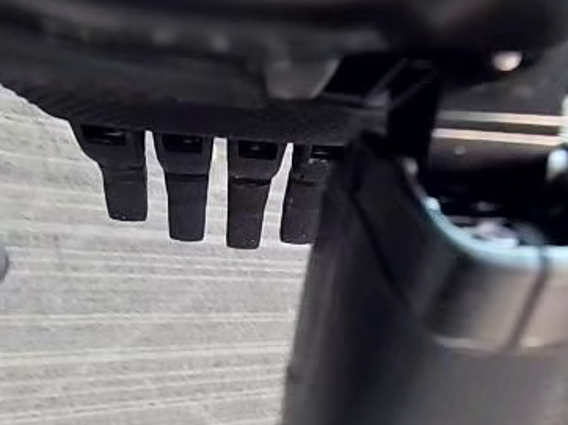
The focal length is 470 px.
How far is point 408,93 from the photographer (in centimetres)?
6.1

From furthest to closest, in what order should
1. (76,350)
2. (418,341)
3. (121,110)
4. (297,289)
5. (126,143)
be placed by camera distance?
(297,289) > (76,350) > (126,143) > (121,110) > (418,341)

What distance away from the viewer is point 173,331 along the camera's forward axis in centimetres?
53.1

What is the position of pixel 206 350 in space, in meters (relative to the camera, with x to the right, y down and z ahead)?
(-0.091, 0.163, 0.548)

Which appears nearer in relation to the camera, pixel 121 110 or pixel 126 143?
pixel 121 110

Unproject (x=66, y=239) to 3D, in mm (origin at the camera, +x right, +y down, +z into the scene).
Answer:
(-225, 28, 487)

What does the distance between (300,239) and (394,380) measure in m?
0.10

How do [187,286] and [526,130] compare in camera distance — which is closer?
[526,130]

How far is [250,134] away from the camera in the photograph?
8.7 centimetres

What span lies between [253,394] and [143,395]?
135mm

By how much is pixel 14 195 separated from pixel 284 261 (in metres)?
0.31

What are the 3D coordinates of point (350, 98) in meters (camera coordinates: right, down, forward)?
(0.009, -0.015, 0.066)

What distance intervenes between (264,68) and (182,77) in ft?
0.04

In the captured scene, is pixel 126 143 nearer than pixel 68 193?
Yes

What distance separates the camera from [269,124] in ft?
0.27

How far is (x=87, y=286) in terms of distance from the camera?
49.4cm

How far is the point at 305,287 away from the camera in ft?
0.22

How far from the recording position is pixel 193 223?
0.16 meters

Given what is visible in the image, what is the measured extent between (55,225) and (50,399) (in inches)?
7.14

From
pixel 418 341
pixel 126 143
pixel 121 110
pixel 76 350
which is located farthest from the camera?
pixel 76 350

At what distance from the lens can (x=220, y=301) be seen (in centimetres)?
56.0

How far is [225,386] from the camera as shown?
557mm

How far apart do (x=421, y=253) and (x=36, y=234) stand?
502 mm
